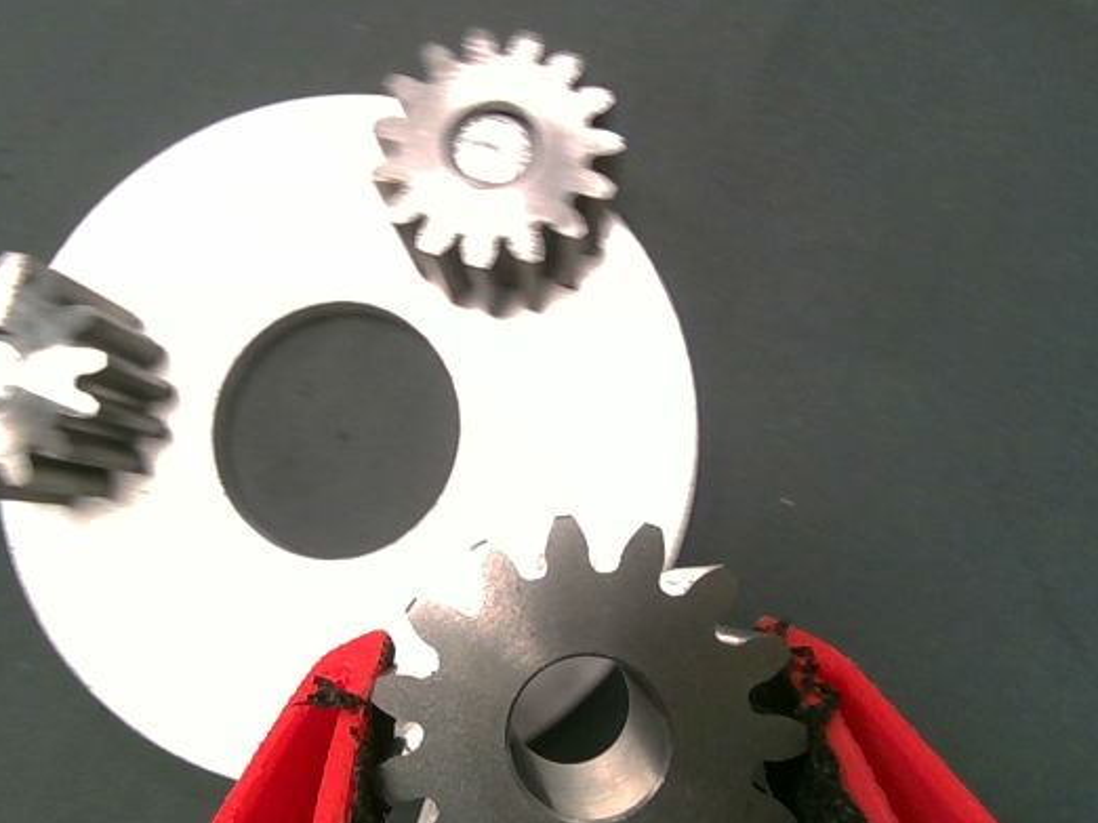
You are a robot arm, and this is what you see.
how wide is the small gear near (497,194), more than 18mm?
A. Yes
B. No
A. Yes
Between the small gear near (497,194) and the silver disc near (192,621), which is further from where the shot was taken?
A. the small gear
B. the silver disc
B. the silver disc
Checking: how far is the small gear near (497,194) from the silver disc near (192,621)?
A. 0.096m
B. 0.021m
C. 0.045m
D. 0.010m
A. 0.096m
